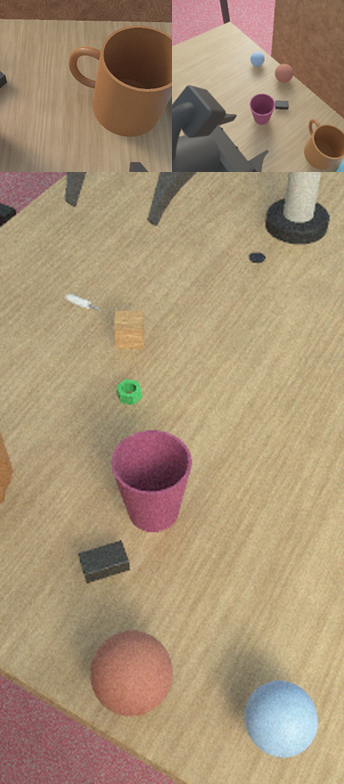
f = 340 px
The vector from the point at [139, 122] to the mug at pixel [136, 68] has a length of 0.080 m.
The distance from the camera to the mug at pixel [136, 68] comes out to 0.434 m.
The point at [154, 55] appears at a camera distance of 0.402 m.
